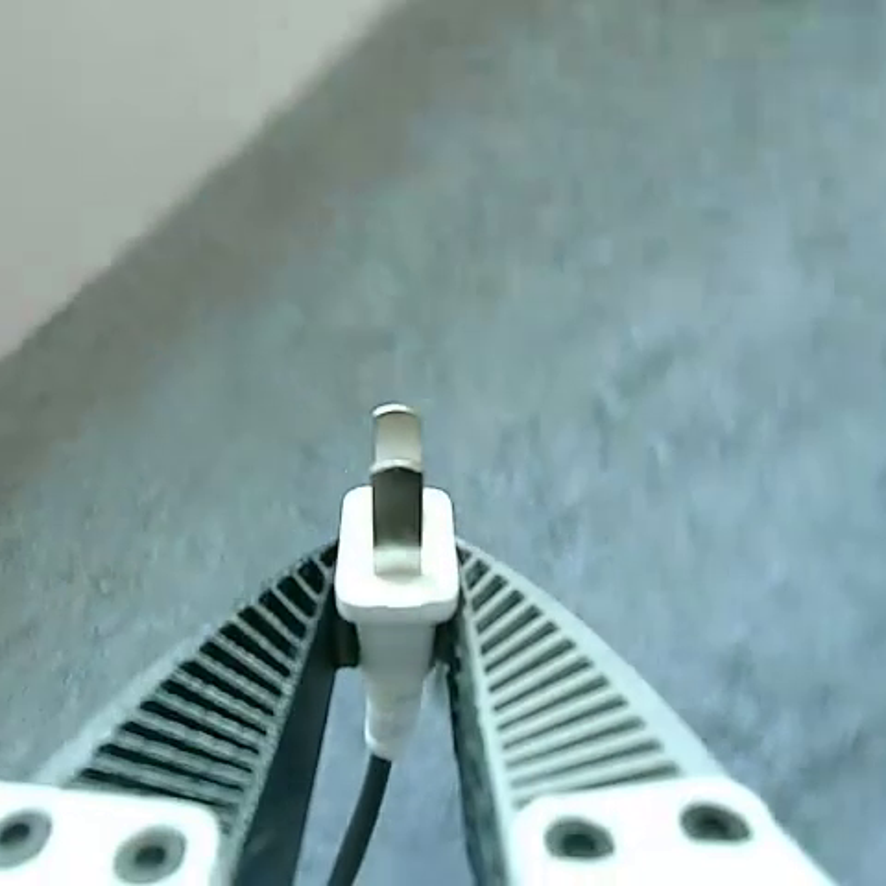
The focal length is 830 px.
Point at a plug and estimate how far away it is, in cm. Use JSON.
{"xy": [395, 558], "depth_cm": 11.3}
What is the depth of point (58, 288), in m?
0.506
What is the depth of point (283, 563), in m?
0.284
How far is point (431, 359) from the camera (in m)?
0.285
